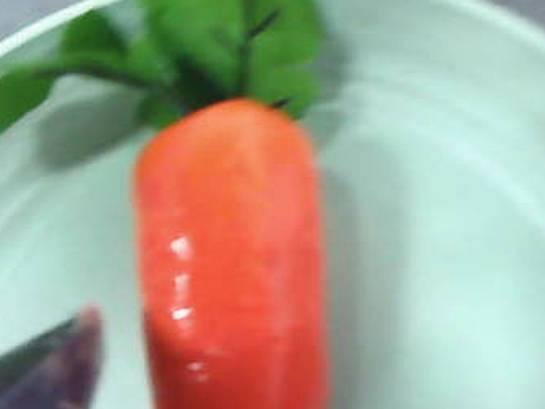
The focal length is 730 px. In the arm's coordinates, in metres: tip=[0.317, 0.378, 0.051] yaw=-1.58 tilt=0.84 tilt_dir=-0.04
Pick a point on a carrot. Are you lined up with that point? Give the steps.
Carrot: pixel (226, 182)
Spot straight below the gripper: (335, 343)
Gap right in the image ~ -0.022 m
Gap up in the image ~ 0.025 m
Image right, in the arm's axes = (cos(yaw), sin(yaw)) = (cos(-1.58), sin(-1.58)) = (-0.009, -1.000)
Image up, in the arm's axes = (-sin(yaw), cos(yaw)) = (1.000, -0.009)
Move = gap right * image right + gap up * image up = -0.022 * (-0.009, -1.000) + 0.025 * (1.000, -0.009) = (0.025, 0.022) m
Target = tip + move = (0.317, 0.378) + (0.025, 0.022) = (0.342, 0.400) m
Length of the move = sqrt(0.025**2 + 0.022**2) = 0.033 m
Lined up (within 0.02 m)? 0.033 >= 0.02, so no
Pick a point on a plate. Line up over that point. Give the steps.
Plate: pixel (505, 190)
Spot straight below the gripper: (335, 343)
Gap right in the image ~ 0.044 m
Gap up in the image ~ 0.045 m
Image right, in the arm's axes = (cos(yaw), sin(yaw)) = (cos(-1.58), sin(-1.58)) = (-0.009, -1.000)
Image up, in the arm's axes = (-sin(yaw), cos(yaw)) = (1.000, -0.009)
Move = gap right * image right + gap up * image up = 0.044 * (-0.009, -1.000) + 0.045 * (1.000, -0.009) = (0.045, -0.044) m
Target = tip + move = (0.317, 0.378) + (0.045, -0.044) = (0.362, 0.334) m
Length of the move = sqrt(0.045**2 + (-0.044)**2) = 0.063 m
Lined up before the move (within 0.02 m)? 0.063 >= 0.02, so no
